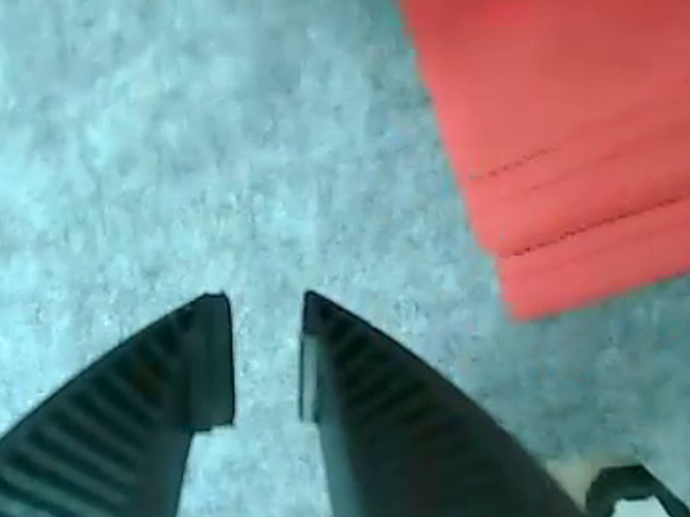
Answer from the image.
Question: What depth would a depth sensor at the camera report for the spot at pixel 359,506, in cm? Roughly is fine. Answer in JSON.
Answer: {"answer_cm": 10}

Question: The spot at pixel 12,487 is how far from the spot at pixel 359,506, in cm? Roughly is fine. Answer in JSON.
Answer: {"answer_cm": 4}

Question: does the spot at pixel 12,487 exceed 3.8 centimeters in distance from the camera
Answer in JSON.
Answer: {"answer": true}

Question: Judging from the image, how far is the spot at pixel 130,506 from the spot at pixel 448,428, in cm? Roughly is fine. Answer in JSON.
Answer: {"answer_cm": 4}

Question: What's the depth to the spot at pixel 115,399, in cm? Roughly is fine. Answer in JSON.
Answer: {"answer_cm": 11}

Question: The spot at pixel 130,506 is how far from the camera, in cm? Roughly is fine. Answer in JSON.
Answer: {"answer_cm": 9}

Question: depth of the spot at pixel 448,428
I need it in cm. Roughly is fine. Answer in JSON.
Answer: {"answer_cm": 11}

